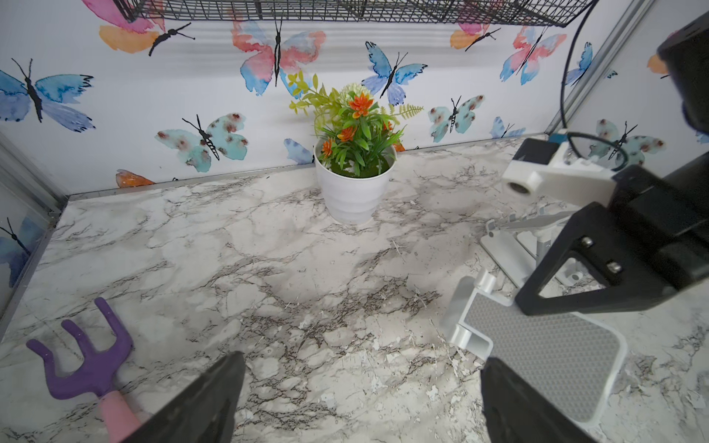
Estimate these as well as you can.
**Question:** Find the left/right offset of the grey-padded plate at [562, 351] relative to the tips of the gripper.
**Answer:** 137 millimetres to the right

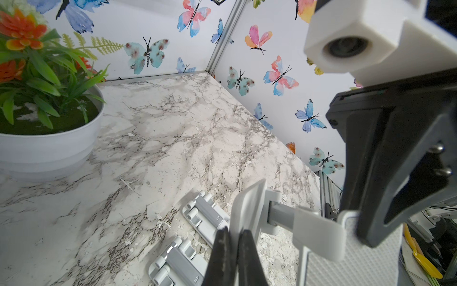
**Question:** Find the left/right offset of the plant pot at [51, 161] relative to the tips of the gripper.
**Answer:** 218 millimetres to the left

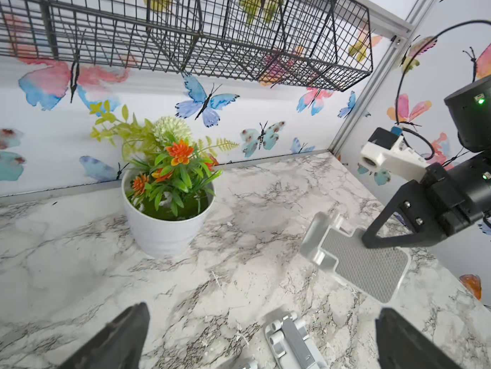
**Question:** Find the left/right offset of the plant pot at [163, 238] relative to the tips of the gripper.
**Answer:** 131 millimetres to the left

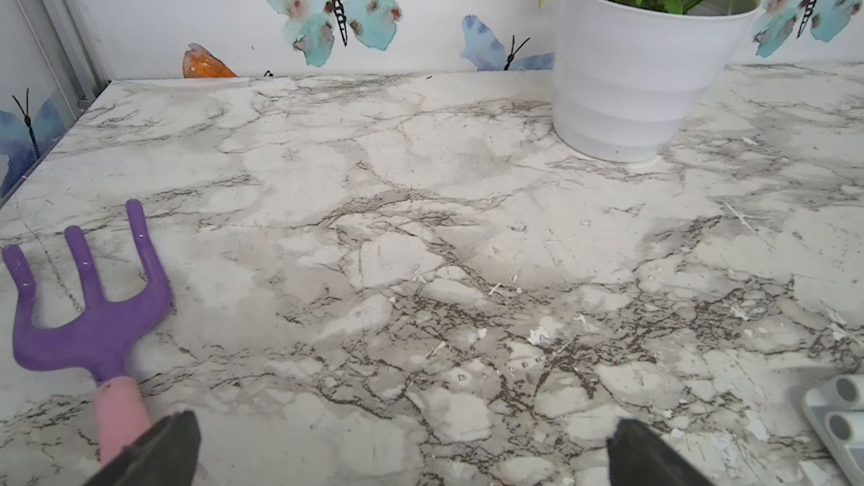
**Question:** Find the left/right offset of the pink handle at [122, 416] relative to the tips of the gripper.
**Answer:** 120 millimetres to the left

